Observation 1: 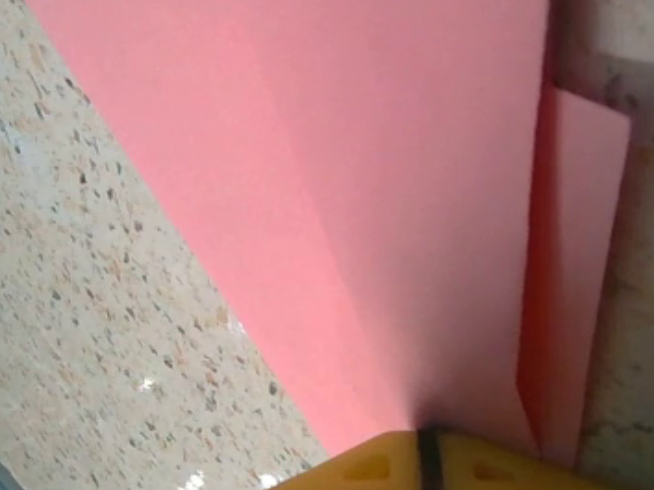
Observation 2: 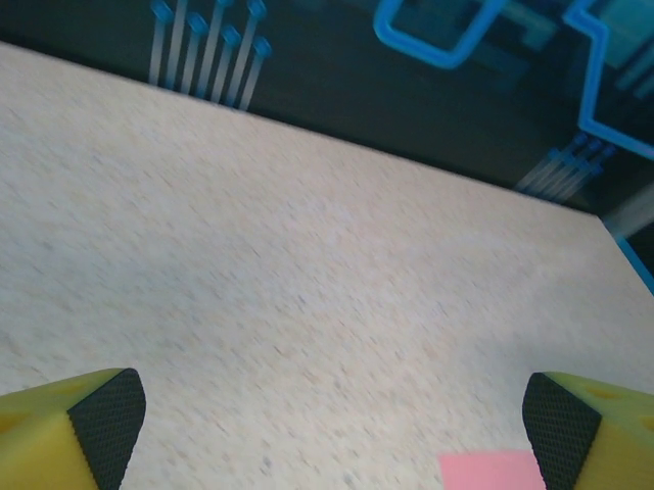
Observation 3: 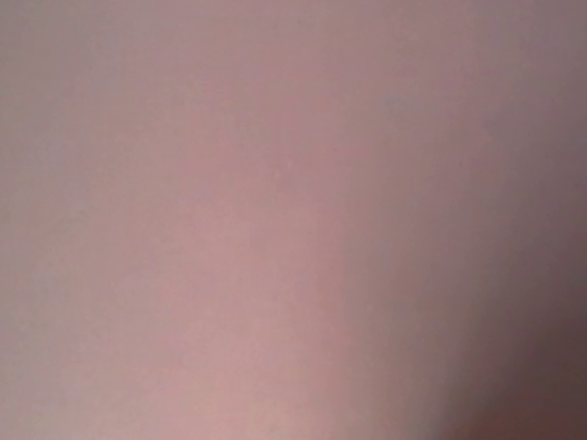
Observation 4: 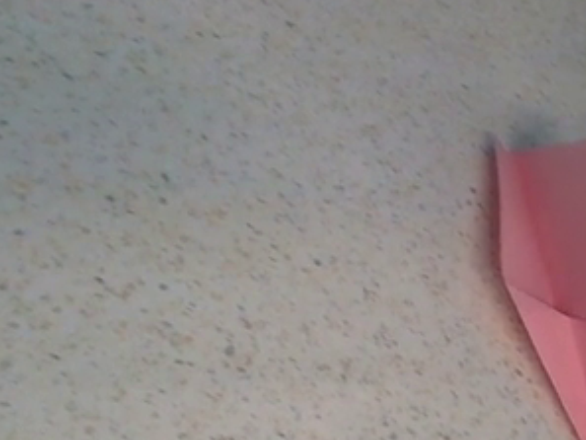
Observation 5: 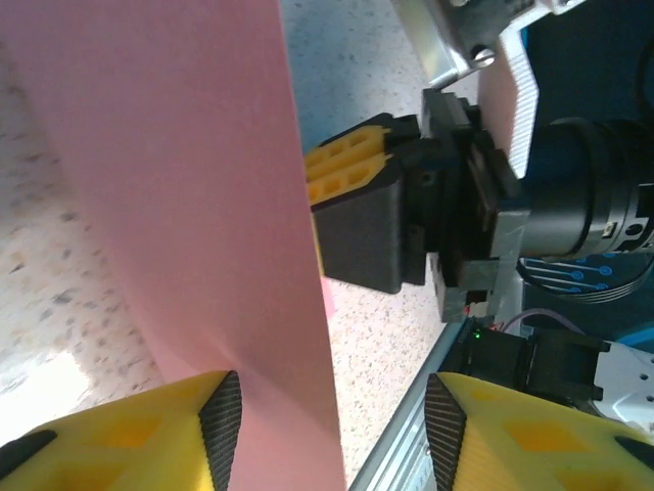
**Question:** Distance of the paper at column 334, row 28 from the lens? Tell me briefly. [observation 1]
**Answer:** It's 7.3 centimetres away.

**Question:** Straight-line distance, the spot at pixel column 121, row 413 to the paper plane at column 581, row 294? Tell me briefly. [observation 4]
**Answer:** About 24.2 centimetres apart.

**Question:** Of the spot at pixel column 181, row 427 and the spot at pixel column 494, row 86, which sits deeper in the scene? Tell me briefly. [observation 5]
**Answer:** The spot at pixel column 494, row 86, by depth.

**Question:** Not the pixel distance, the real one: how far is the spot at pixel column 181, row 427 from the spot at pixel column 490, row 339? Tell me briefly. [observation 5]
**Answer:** It comes to 46.4 centimetres.

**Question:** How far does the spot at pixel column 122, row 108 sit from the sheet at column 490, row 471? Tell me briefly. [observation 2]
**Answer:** About 51.1 centimetres.

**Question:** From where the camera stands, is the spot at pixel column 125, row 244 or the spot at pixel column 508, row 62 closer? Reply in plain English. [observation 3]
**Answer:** The spot at pixel column 508, row 62, by the look of it.

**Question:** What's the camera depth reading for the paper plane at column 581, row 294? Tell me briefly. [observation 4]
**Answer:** About 40.0 centimetres from the camera.

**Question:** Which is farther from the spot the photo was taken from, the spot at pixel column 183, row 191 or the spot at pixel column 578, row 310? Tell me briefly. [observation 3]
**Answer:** I'd go with the spot at pixel column 183, row 191.

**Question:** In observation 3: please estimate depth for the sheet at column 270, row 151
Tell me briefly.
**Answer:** 9.4 centimetres or so.

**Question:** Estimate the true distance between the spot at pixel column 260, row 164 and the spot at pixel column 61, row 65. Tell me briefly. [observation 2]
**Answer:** They're about 23.8 centimetres apart.

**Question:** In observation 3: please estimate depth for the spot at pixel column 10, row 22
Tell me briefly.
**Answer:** It's about 11.8 centimetres away.

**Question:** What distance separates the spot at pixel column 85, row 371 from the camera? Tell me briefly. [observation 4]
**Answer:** 31.7 centimetres or so.

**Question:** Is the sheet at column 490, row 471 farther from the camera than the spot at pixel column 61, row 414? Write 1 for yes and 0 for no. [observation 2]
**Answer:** 1

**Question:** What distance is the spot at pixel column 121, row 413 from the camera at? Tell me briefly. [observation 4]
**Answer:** The depth is 31.5 centimetres.

